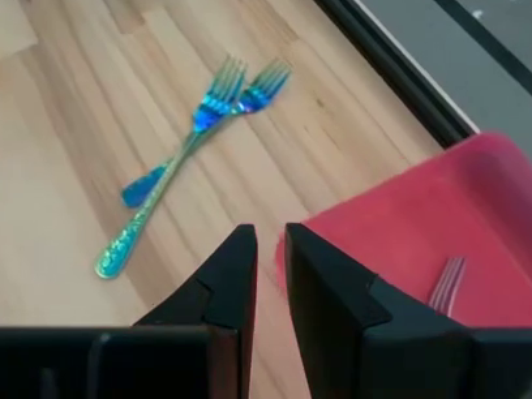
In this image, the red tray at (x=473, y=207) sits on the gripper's right.
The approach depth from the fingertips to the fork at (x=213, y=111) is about 259 mm.
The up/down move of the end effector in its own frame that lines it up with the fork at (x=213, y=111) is 27 mm down.
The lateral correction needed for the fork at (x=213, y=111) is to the left.
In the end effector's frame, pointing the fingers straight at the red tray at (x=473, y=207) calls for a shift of 180 mm right and 93 mm down.
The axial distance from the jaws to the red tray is 207 mm.
